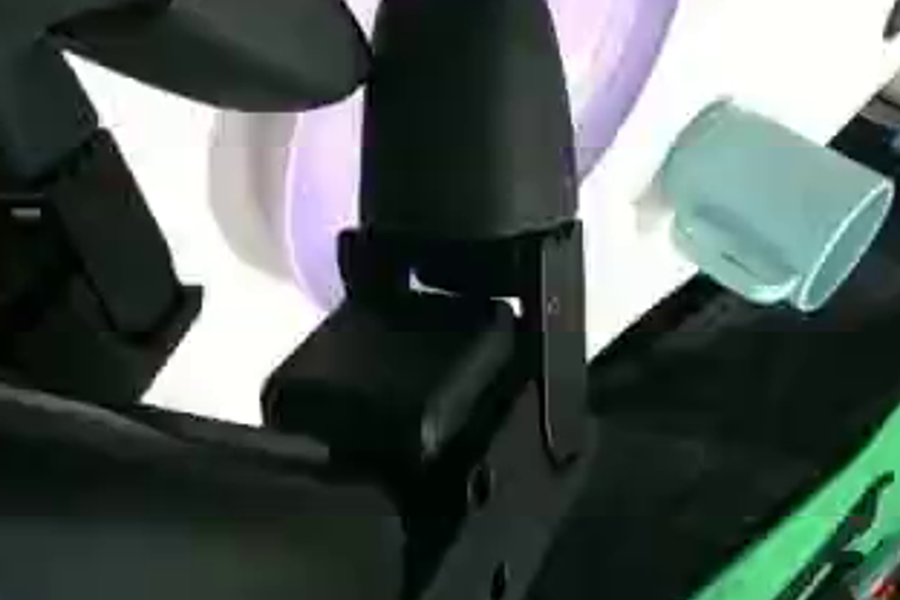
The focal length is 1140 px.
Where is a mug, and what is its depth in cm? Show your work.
Position in the image: (777, 217)
Edges: (665, 162), (858, 259)
Apparent size = √((858 - 665)² + (259 - 162)²) = 216 px
Real size ≈ 11.0 cm
Depth = focal length × real size / apparent size = 1140 × 11.0 / 216 = 58.1 cm
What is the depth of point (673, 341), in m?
1.07
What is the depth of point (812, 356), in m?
1.05
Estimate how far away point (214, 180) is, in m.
0.33
